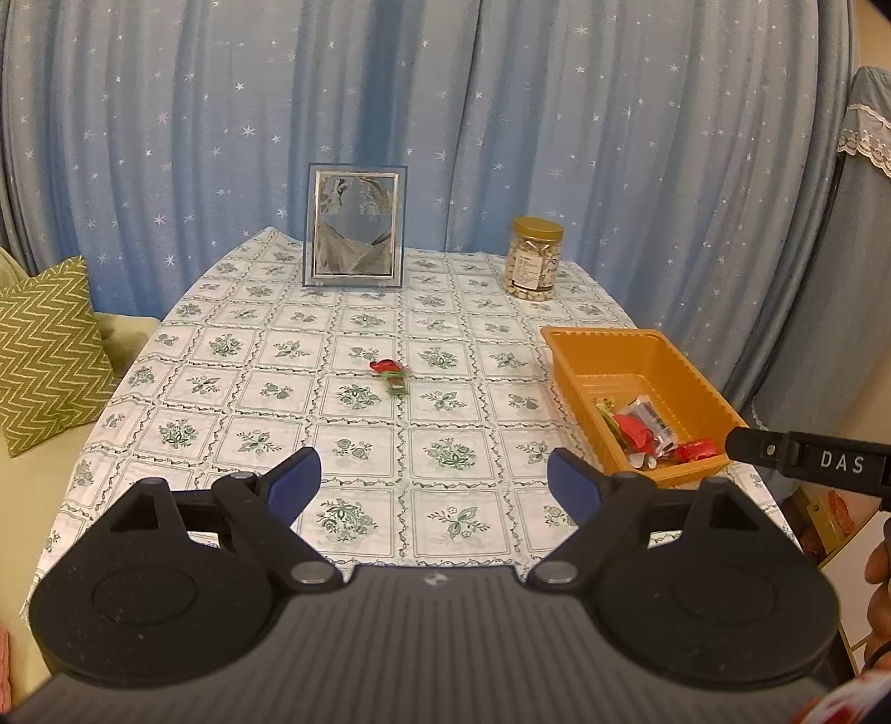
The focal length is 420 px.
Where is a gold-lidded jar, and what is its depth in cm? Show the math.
Position in the image: (533, 252)
Edge pixels: (526, 299), (539, 217)
Apparent size = √((539 - 526)² + (299 - 217)²) = 83 px
Physical size ≈ 15.5 cm
Depth = focal length · physical size / apparent size = 420 · 15.5 / 83 = 78.4 cm
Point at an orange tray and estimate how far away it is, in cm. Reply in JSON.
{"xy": [620, 365], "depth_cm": 57.2}
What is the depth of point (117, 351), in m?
0.839
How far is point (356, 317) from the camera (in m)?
0.634
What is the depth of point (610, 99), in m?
0.785
